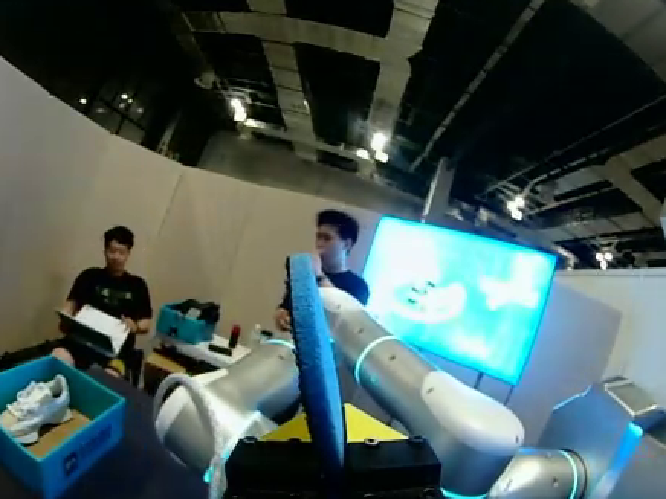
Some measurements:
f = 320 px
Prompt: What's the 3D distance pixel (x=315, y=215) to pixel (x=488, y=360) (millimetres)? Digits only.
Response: 1550

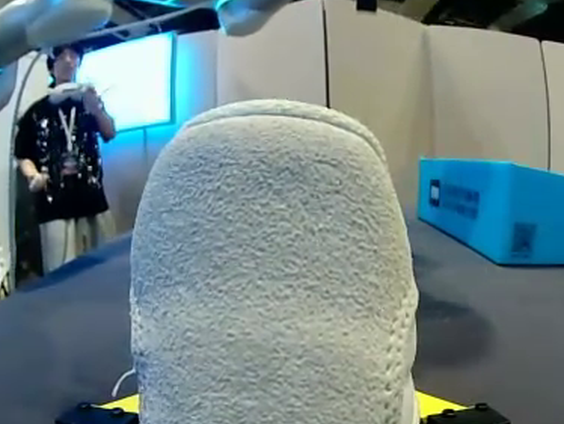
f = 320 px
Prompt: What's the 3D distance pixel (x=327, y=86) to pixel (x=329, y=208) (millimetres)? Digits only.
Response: 1681

